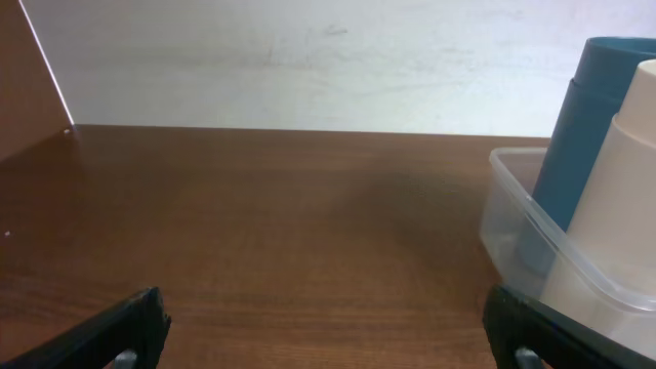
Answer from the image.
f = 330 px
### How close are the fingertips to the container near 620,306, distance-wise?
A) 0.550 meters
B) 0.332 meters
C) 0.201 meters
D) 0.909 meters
C

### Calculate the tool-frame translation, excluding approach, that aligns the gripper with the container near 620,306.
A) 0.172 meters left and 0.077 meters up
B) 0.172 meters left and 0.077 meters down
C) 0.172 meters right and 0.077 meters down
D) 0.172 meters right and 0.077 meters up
C

